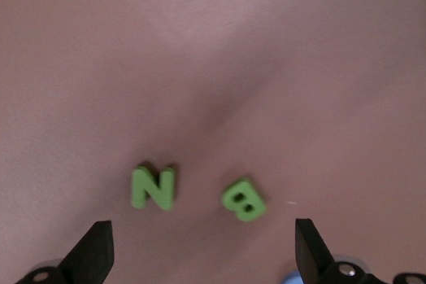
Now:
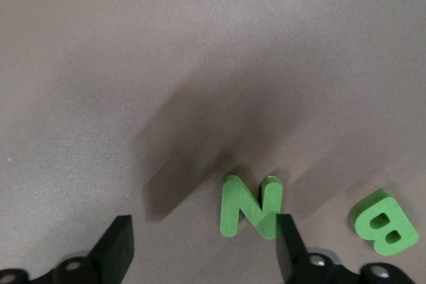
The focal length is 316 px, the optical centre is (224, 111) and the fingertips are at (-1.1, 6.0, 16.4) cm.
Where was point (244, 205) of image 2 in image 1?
[147, 186]
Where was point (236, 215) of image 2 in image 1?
[142, 193]
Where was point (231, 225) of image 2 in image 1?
[139, 200]
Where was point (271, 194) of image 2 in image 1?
[167, 179]
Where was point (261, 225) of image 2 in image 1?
[160, 200]
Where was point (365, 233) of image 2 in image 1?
[229, 205]
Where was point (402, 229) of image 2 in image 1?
[254, 203]
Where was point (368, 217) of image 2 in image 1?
[231, 195]
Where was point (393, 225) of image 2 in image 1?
[247, 200]
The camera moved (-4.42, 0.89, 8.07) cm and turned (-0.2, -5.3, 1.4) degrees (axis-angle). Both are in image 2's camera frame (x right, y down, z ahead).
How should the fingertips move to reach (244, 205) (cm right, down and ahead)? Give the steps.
In image 1: (147, 186)
Lens distortion: small
With the camera's turn undone = (147, 186) rotated by (0.2, 5.3, -1.4) degrees = (179, 185)
Disparity in x = 179 - 244 = -65 px
Pixels from centre = 179 - 224 = -45 px
Depth = (focal length * move right - pixels from centre * move ahead) / disparity = (316 * (-4.42) - (-45) * 8.07) / (-65) = (-1396.72 - (-363.15)) / (-65) = -1033.57 / (-65) = 15.9 cm
Right of the camera = (x - centre x) * depth / focal length = (244 - 224) * 15.9 / 316 = 1.0 cm
Down from the camera = (y - centre y) * depth / focal length = (205 - 111) * 15.9 / 316 = 4.7 cm
Offset = (right, down, depth) - fingertips = (1.0, 4.7, 15.9) - (-1.1, 6.0, 16.4) = (2.1, -1.3, -0.5) cm
Would closing now pinch that exact spot? maybe
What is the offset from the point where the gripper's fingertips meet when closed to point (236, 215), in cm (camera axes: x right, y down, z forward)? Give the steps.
In image 1: (142, 193)
Lens distortion: small
With the camera's turn undone = (142, 193) rotated by (0.2, 5.3, -1.4) degrees = (175, 192)
Disparity in x = 175 - 236 = -61 px
Pixels from centre = 175 - 224 = -49 px
Depth = (focal length * move right - pixels from centre * move ahead) / disparity = (316 * (-4.42) - (-49) * 8.07) / (-61) = (-1396.72 - (-395.43)) / (-61) = -1001.29 / (-61) = 16.4 cm
Right of the camera = (x - centre x) * depth / focal length = (236 - 224) * 16.4 / 316 = 0.6 cm
Down from the camera = (y - centre y) * depth / focal length = (215 - 111) * 16.4 / 316 = 5.4 cm
Offset = (right, down, depth) - fingertips = (0.6, 5.4, 16.4) - (-1.1, 6.0, 16.4) = (1.7, -0.6, 0.0) cm
Would closing now pinch that exact spot? yes
